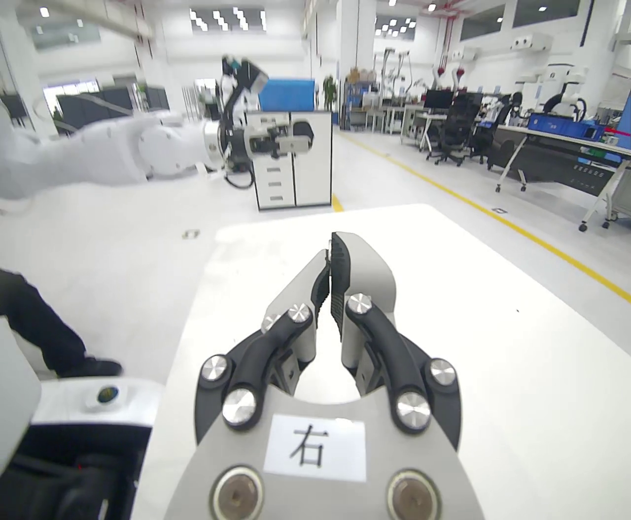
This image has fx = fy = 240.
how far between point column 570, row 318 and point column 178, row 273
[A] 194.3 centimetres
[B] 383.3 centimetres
A

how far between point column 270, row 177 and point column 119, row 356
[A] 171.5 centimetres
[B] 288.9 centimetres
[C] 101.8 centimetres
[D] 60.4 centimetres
A

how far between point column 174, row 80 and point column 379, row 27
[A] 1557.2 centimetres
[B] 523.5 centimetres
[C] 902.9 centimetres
B

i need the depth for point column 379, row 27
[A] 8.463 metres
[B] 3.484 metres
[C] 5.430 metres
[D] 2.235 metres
C

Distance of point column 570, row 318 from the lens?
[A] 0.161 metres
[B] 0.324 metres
B

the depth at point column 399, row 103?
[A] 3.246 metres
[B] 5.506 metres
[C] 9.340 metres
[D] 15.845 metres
B

